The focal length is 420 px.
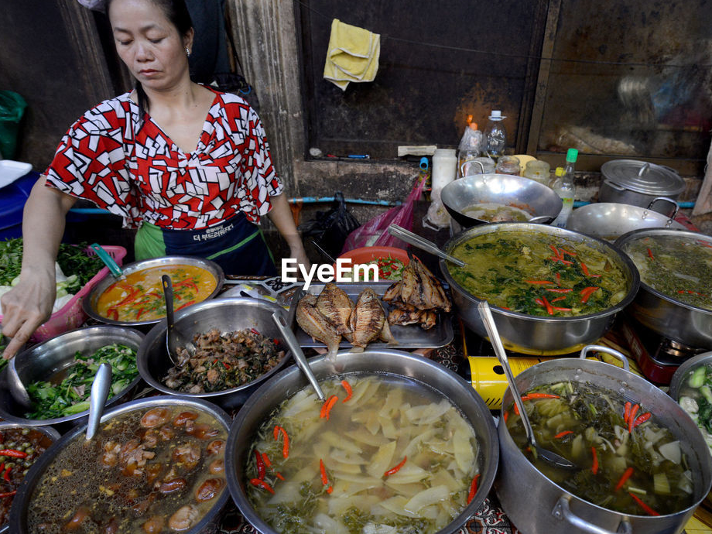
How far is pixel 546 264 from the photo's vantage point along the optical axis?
2.41 meters

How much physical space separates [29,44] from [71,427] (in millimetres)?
5445

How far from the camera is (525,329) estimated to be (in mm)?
1764

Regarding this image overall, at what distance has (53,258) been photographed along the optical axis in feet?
8.65

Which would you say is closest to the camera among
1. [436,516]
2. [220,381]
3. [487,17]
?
[436,516]

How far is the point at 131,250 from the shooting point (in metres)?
6.77

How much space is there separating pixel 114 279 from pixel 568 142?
5.47 m

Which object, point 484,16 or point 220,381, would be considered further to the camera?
point 484,16

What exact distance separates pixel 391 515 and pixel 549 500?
22.1 inches

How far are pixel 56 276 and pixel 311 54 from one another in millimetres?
3978

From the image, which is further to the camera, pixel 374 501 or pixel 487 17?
pixel 487 17

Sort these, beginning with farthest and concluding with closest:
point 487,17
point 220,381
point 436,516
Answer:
point 487,17 → point 220,381 → point 436,516

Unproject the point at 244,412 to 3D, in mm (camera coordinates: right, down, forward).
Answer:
(-417, 562, 1686)

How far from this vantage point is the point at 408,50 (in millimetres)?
5395

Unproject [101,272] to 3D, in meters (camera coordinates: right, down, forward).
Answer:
(-1.72, 0.04, 3.15)

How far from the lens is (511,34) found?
16.8 ft

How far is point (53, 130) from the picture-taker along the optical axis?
6025 mm

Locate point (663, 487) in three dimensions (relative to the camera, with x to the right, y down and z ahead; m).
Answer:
(1.09, 0.78, 1.37)

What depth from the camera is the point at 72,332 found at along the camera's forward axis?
2542 mm

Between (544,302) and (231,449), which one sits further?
(544,302)

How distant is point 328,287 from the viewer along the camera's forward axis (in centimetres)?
232

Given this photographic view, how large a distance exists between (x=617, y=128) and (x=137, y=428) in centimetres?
621

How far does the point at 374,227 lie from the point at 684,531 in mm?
3728
